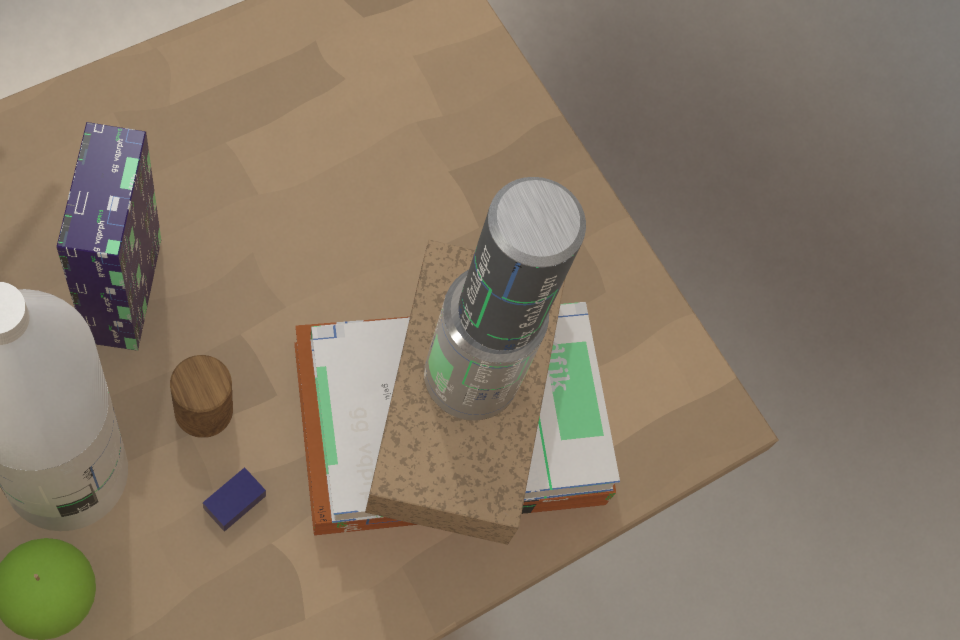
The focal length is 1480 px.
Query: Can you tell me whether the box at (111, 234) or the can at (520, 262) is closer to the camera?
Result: the can
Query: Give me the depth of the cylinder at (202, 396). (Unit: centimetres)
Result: roughly 103.5 centimeters
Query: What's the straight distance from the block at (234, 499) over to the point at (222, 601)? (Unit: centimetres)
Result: roughly 7.2 centimeters
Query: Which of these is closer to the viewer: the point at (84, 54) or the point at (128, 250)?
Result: the point at (128, 250)
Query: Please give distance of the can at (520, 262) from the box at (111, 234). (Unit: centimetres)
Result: roughly 31.3 centimeters
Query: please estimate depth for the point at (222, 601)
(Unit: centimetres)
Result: roughly 104.6 centimeters
